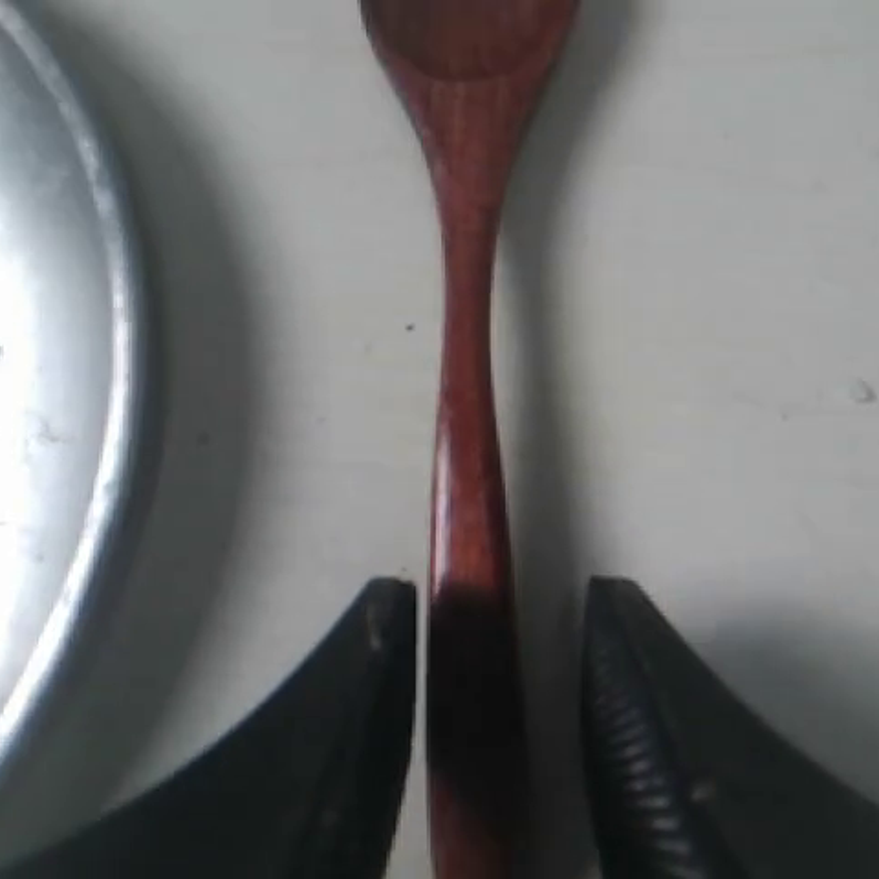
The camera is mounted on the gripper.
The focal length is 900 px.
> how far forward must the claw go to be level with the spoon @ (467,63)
about 0.060 metres
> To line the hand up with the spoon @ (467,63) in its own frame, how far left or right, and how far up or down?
0.005 metres left; 0.072 metres up
